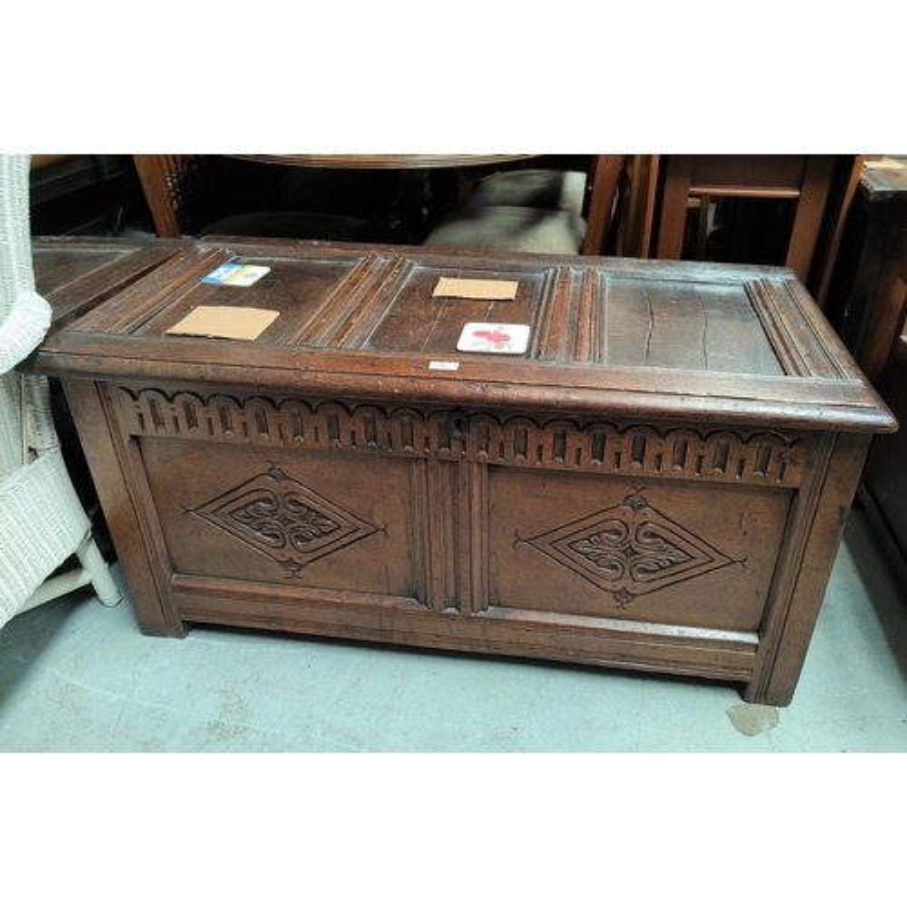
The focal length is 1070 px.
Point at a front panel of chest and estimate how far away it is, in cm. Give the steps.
Pixel: (468, 508)
Edge pixels: (147, 481), (784, 530)
Span in the image = √((784 − 147)² + (530 − 481)²) = 639 px
True span ≈ 92.7 cm
Depth = focal length × true span ÷ span in the image = 1070 × 92.7 ÷ 639 = 155.2 cm
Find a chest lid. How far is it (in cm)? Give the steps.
Pixel: (425, 318)
Edge pixels: (55, 332), (846, 354)
Span in the image = √((846 − 55)² + (354 − 332)²) = 791 px
True span ≈ 112.6 cm
Depth = focal length × true span ÷ span in the image = 1070 × 112.6 ÷ 791 = 152.3 cm
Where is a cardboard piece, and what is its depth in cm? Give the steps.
Pixel: (225, 321)
Edge pixels: (167, 331), (278, 314)
Span in the image = √((278 − 167)² + (331 − 314)²) = 112 px
True span ≈ 16.3 cm
Depth = focal length × true span ÷ span in the image = 1070 × 16.3 ÷ 112 = 155.7 cm
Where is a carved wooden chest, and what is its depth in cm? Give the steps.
Pixel: (477, 450)
Edge pixels: (35, 363), (855, 487)
Span in the image = √((855 − 35)² + (487 − 363)²) = 829 px
True span ≈ 120.4 cm
Depth = focal length × true span ÷ span in the image = 1070 × 120.4 ÷ 829 = 155.4 cm
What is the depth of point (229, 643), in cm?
177.8
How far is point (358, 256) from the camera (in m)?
1.798
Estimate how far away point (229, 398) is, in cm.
149.8
